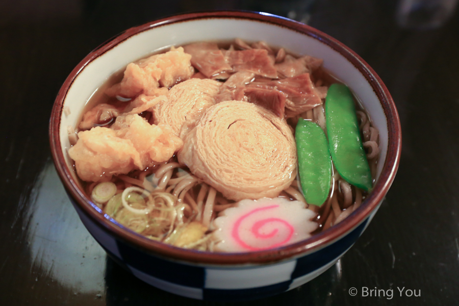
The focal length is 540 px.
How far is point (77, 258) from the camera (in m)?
0.293
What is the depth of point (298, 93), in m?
0.327
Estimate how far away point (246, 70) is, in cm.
34.6
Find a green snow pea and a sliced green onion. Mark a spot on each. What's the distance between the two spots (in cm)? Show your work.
Green snow pea: at (346, 137), depth ~ 30.9 cm
Sliced green onion: at (129, 207), depth ~ 26.9 cm
Offset in the image plane ~ 12.3 cm
Depth offset = 30.9 - 26.9 = 4.0 cm
Straight-line distance = sqrt(offset in the image plane**2 + depth offset**2) = sqrt(12.3**2 + 4.0**2) = 12.9 cm
